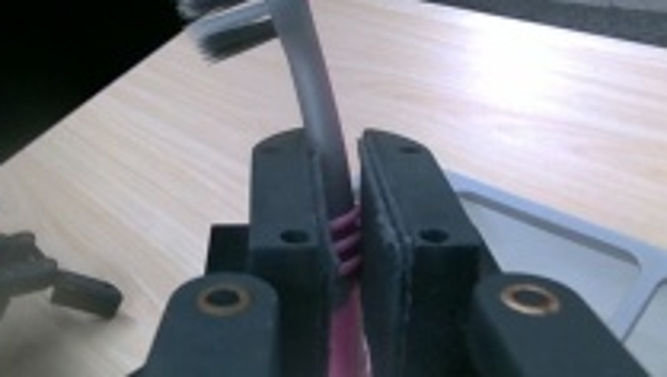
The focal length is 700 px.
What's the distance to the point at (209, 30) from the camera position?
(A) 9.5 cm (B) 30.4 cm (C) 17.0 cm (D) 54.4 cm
(A)
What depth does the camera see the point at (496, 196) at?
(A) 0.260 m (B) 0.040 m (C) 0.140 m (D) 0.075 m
(A)
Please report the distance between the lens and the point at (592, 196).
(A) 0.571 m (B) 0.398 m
(B)
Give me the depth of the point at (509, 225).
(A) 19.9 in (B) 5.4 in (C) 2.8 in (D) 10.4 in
(D)
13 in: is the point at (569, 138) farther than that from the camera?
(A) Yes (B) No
(A)
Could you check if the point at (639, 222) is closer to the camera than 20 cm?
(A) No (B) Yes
(A)
